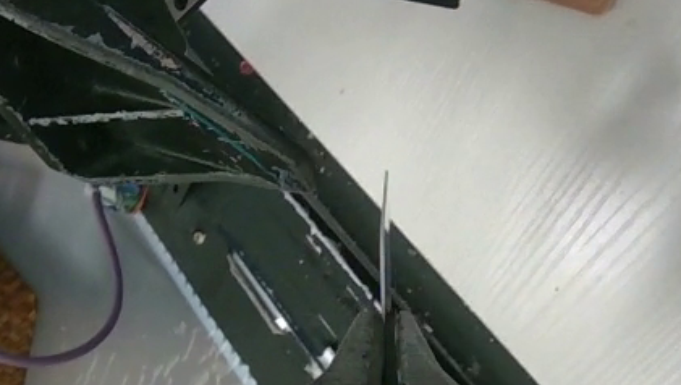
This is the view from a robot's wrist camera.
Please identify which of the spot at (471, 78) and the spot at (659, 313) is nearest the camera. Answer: The spot at (659, 313).
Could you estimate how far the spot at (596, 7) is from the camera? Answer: 29.5 cm.
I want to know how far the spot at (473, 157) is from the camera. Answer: 34.5 cm.
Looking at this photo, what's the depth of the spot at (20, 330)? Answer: 66.1 cm.
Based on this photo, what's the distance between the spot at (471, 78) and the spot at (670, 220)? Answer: 11.9 cm.
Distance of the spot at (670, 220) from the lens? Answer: 27.9 cm.
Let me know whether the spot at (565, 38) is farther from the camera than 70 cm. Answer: Nope.
